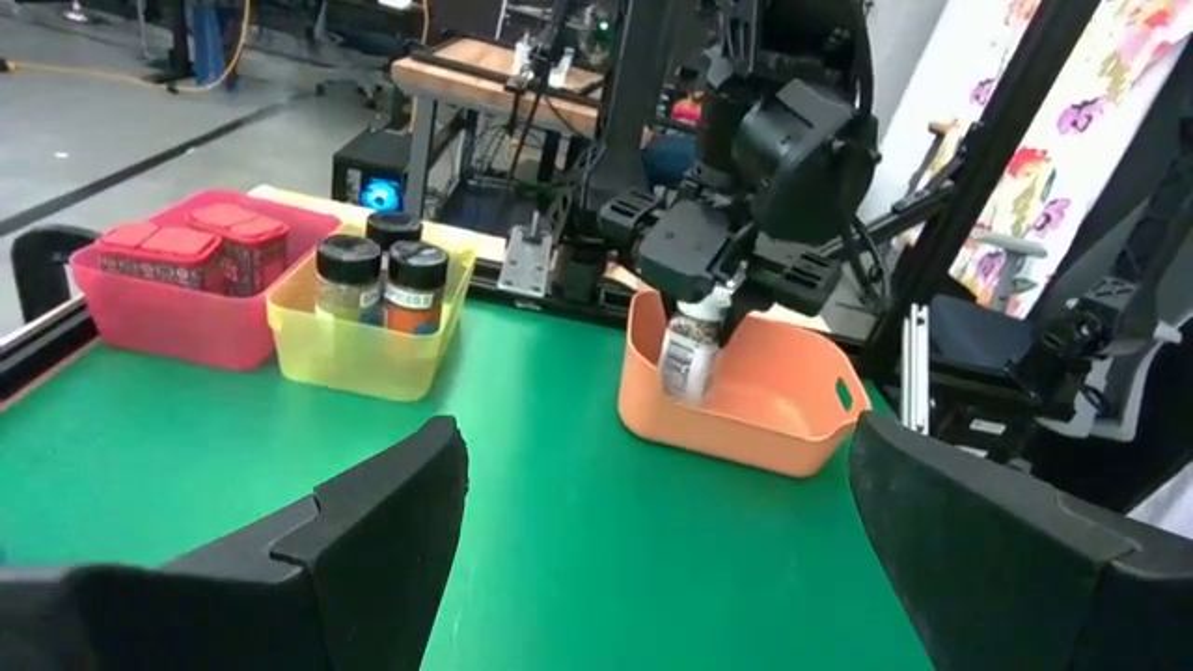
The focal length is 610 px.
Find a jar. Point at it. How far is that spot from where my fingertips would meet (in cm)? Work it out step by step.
Where the fingertips would meet: pixel (658, 447), depth ≈ 11.0 cm
Jar: pixel (416, 273), depth ≈ 44.5 cm
Ahead = object depth - fingertip depth = 44.5 - 11.0 = 33.5 cm
Right of the fingertips ≈ -14.7 cm
Down from the fingertips ≈ -6.9 cm
Straight-line distance = √(ahead² + right² + down²) = √(33.5² + (-14.7)² + (-6.9)²) = 37.2 cm
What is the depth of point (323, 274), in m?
0.428
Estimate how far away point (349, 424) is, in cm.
43.4
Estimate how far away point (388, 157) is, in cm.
206.2
